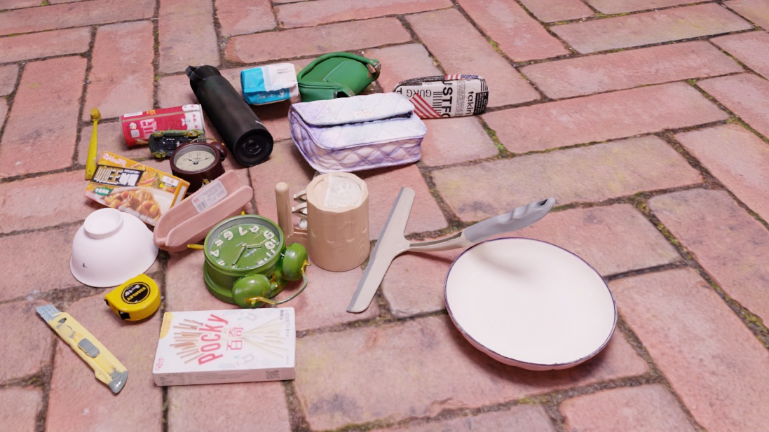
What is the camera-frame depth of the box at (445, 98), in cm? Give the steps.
Edge pixels: (393, 91), (487, 84)
Real size parallel to the image plane ≈ 16.0 cm
Apparent size = sqrt((487 - 393)^2 + (91 - 84)^2) = 94 px
Focal length ≈ 640 px
Depth = focal length * real size / apparent size = 640 * 16.0 / 94 = 108.9 cm
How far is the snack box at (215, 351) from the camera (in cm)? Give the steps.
Edge pixels: (156, 349), (295, 344)
Real size parallel to the image plane ≈ 15.9 cm
Apparent size = sqrt((295 - 156)^2 + (349 - 344)^2) = 139 px
Depth = focal length * real size / apparent size = 640 * 15.9 / 139 = 73.2 cm
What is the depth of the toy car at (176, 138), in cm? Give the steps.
Edge pixels: (154, 157), (201, 131)
Real size parallel to the image plane ≈ 8.7 cm
Apparent size = sqrt((201 - 154)^2 + (157 - 131)^2) = 54 px
Depth = focal length * real size / apparent size = 640 * 8.7 / 54 = 103.1 cm
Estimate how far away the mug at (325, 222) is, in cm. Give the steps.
Edge pixels: (332, 172), (332, 272)
Real size parallel to the image plane ≈ 13.0 cm
Apparent size = 272 - 172 = 100 px
Depth = focal length * real size / apparent size = 640 * 13.0 / 100 = 83.2 cm
